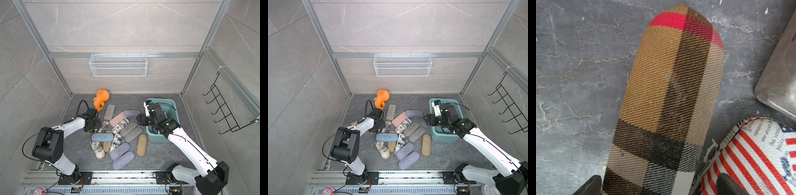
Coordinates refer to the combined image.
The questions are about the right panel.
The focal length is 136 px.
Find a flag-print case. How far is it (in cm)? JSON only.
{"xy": [760, 160], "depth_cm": 9.3}
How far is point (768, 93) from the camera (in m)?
0.102
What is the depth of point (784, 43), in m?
0.104
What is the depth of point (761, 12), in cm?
11.3
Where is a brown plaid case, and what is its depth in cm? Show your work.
Location: (665, 118)
Edge pixels: (619, 113), (705, 135)
Size in the image = √((705 − 619)² + (135 − 113)²) = 89 px
Actual size ≈ 5.7 cm
Distance from the camera = focal length × actual size / size in the image = 136 × 5.7 / 89 = 8.7 cm
